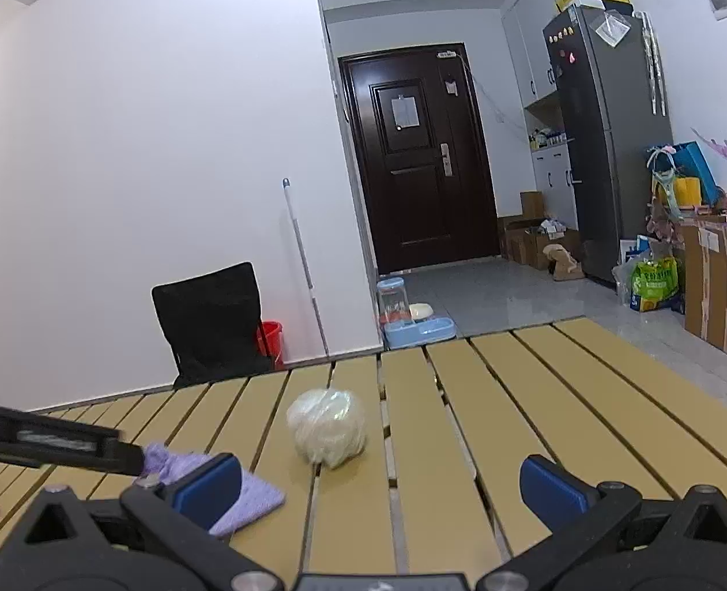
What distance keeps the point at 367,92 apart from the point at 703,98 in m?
2.91

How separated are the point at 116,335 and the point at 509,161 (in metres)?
3.61

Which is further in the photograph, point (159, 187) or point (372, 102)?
point (372, 102)

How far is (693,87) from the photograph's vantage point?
169.0cm

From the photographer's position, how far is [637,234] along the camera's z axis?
2147 millimetres

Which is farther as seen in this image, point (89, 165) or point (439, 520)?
point (89, 165)

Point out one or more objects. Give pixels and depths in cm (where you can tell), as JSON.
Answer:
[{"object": "pouch", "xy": [243, 494]}, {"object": "black chair", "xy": [208, 322], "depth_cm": 129.1}, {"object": "red bucket", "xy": [272, 339]}]

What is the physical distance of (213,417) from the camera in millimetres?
461

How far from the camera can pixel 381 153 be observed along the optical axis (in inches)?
152.94

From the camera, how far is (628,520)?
65 mm

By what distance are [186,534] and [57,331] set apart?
7.716 feet

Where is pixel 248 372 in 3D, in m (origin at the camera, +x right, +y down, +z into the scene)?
(-0.347, 0.226, 1.246)

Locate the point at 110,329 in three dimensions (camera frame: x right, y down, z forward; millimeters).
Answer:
(-1225, 123, 1814)

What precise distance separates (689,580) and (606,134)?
8.638ft

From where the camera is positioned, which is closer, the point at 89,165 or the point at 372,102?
the point at 89,165

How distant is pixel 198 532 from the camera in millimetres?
64

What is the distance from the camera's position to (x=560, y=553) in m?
0.06

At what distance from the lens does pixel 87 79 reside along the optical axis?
156.7cm
